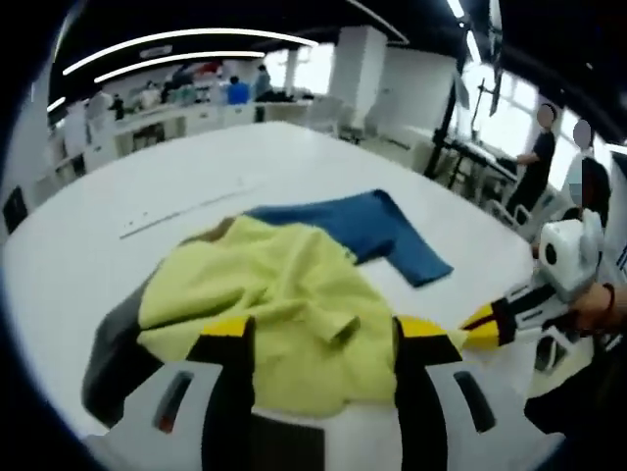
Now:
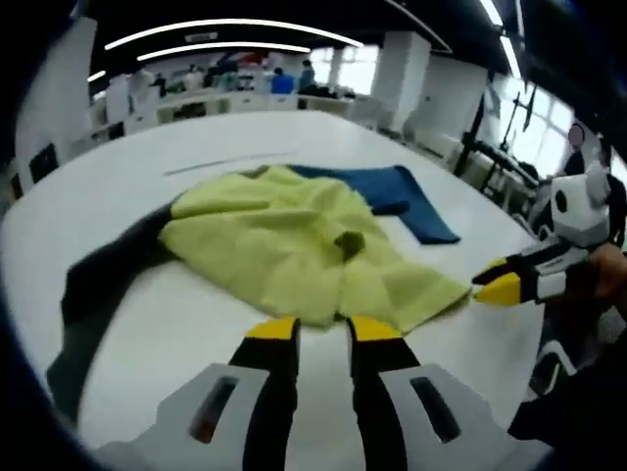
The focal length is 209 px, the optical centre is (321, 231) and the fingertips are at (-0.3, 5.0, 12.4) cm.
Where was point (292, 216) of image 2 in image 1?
[275, 312]
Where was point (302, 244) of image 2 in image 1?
[292, 341]
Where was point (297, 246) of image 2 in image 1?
[287, 346]
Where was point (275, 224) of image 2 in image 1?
[258, 321]
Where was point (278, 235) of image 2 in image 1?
[265, 335]
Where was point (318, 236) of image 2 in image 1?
[309, 329]
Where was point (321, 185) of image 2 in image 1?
[298, 241]
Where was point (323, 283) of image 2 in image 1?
[326, 381]
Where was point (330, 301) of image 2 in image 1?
[337, 395]
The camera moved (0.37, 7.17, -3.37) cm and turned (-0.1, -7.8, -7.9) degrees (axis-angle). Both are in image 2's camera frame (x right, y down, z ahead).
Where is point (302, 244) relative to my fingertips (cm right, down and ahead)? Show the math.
In image 1: (292, 341)
Lens distortion: too large to triangulate
Estimated depth ≈ 18.3 cm
Right of the camera = (x - centre x) · depth / focal length = (302 - 321) · 18.3 / 209 = -1.7 cm
Down from the camera = (y - centre y) · depth / focal length = (244 - 231) · 18.3 / 209 = 1.1 cm
Offset = (right, down, depth) - fingertips = (-1.7, 1.1, 18.3) - (-0.3, 5.0, 12.4) = (-1.4, -3.9, 5.9) cm
Between the fingers? no
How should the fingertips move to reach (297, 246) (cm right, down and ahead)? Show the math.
In image 1: (287, 346)
Lens distortion: too large to triangulate
Estimated depth ≈ 17.9 cm
Right of the camera = (x - centre x) · depth / focal length = (297 - 321) · 17.9 / 209 = -2.1 cm
Down from the camera = (y - centre y) · depth / focal length = (246 - 231) · 17.9 / 209 = 1.3 cm
Offset = (right, down, depth) - fingertips = (-2.1, 1.3, 17.9) - (-0.3, 5.0, 12.4) = (-1.8, -3.7, 5.5) cm
Between the fingers? no
